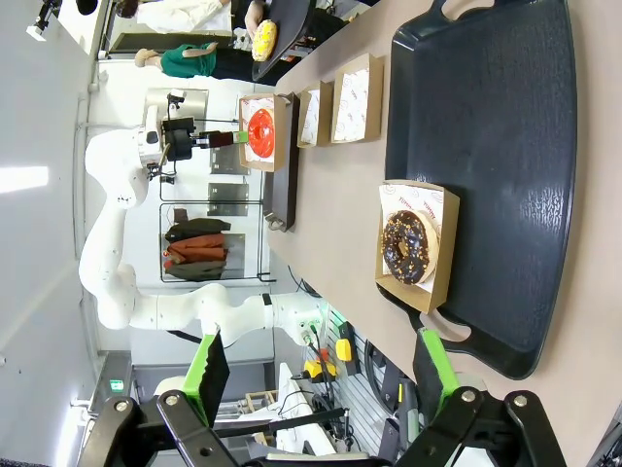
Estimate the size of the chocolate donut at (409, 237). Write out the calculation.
Actual size ≈ 8.9 cm
Edge pixels: (410, 211), (410, 284)
Size in the image = 284 − 211 = 73 px
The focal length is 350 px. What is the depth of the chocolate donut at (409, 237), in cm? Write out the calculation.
Distance = focal length × actual size / size in the image = 350 × 8.9 / 73 = 42.7 cm
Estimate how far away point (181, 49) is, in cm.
225.3
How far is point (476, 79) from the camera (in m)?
0.332
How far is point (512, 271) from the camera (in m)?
0.304
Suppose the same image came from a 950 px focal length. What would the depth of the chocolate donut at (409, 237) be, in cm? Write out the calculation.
Distance = focal length × actual size / size in the image = 950 × 8.9 / 73 = 115.8 cm
